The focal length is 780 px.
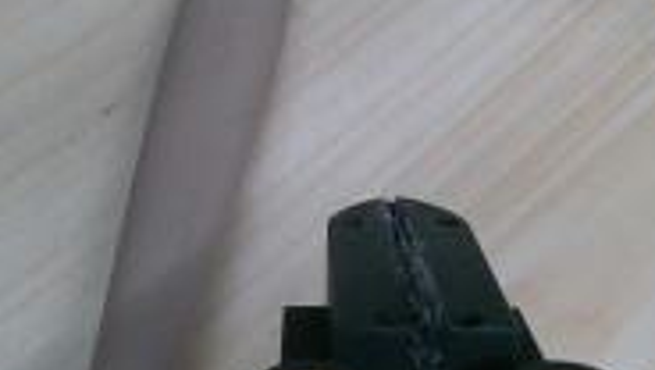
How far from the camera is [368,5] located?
182 millimetres

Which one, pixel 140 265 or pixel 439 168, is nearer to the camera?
pixel 140 265

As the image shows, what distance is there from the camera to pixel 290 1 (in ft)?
0.58

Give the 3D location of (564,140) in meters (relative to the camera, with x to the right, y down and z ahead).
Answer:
(0.053, -0.010, 0.174)

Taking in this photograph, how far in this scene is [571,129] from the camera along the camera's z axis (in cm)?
17.5

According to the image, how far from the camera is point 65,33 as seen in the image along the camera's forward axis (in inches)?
6.76

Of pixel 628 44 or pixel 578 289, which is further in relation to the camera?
pixel 628 44

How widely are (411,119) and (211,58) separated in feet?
0.15

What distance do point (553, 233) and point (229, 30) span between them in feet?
0.27

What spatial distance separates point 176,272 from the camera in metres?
0.14

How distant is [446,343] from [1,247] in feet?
0.35

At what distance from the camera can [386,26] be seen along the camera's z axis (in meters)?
0.18

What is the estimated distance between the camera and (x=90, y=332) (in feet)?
0.49

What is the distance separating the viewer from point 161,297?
5.60 inches

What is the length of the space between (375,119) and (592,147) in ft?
0.16

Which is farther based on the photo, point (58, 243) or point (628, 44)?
point (628, 44)

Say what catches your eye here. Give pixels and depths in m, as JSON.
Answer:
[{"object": "beige handle", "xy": [194, 147], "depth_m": 0.151}]

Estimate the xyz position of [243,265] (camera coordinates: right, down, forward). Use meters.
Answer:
(-0.017, 0.016, 0.156)
